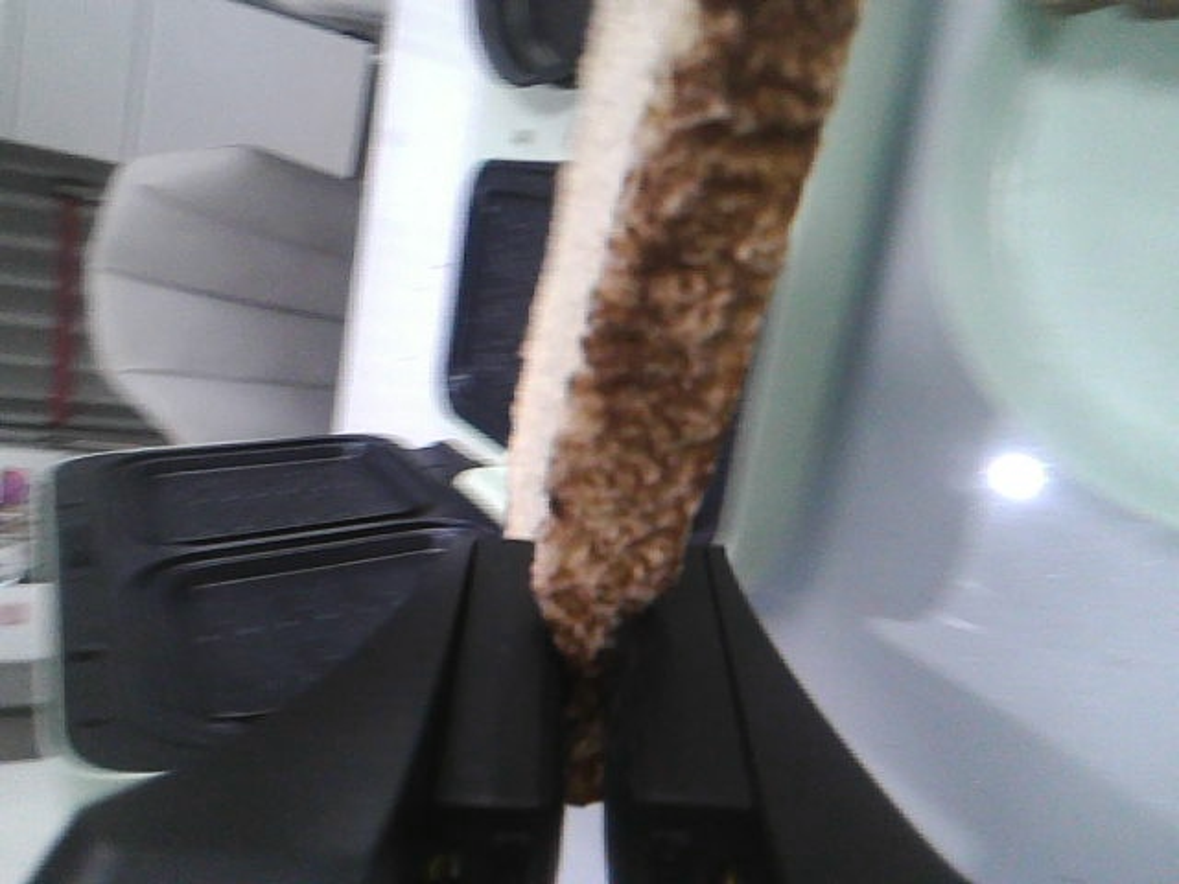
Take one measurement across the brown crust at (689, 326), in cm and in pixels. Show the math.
Actual size ~ 1.5 cm
Edge pixels: (594, 296), (752, 346)
Size in the image = sqrt((752 - 594)**2 + (346 - 296)**2) = 166 px
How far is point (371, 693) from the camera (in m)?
0.079
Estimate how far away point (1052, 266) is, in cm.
26.1
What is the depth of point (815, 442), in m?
0.304
